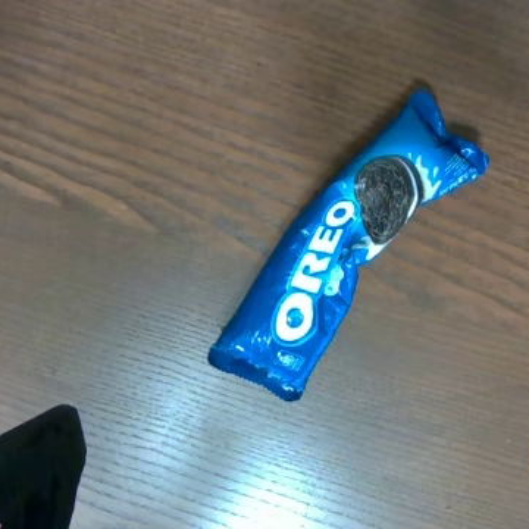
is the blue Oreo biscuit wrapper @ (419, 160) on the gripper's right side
yes

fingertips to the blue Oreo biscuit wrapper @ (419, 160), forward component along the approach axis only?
189 mm

